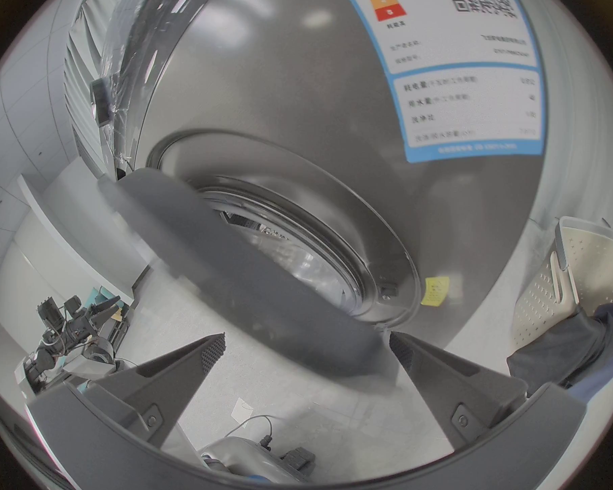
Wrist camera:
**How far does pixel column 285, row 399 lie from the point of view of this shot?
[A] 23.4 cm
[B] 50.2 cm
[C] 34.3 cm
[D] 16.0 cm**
B

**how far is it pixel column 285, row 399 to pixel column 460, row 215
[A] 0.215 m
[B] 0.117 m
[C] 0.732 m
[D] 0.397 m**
C

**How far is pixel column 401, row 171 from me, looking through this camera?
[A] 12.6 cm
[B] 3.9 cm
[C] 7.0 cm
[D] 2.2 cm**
C

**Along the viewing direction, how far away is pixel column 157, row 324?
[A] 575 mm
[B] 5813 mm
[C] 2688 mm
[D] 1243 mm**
D

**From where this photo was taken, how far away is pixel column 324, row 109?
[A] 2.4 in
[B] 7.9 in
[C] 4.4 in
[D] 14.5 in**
A

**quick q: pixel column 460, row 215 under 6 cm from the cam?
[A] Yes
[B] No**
B

